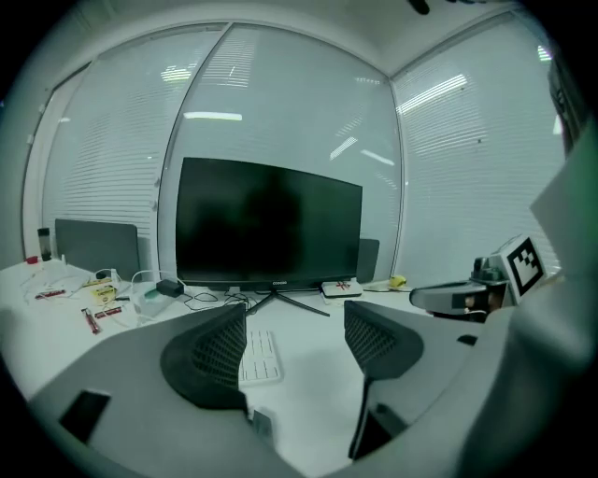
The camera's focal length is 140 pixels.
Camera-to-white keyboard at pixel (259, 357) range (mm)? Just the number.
236
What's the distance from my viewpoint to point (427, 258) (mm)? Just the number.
628
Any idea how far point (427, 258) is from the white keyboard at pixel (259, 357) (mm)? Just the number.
906
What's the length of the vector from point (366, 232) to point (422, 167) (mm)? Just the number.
558
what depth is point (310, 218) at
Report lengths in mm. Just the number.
443
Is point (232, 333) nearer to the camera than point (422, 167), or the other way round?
point (232, 333)
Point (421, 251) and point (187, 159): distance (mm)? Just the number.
1125
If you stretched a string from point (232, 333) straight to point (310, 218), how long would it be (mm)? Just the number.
400
